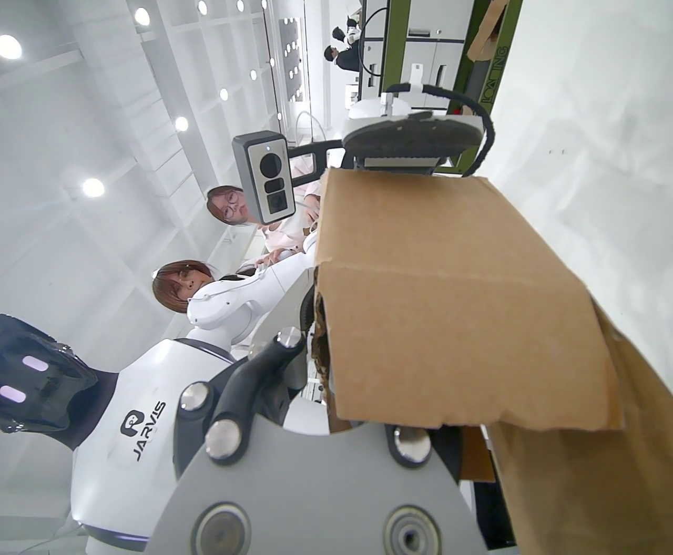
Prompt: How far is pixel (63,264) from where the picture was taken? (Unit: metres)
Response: 2.9 meters

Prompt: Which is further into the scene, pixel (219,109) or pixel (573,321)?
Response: Pixel (219,109)

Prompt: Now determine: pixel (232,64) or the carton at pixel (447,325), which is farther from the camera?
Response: Pixel (232,64)

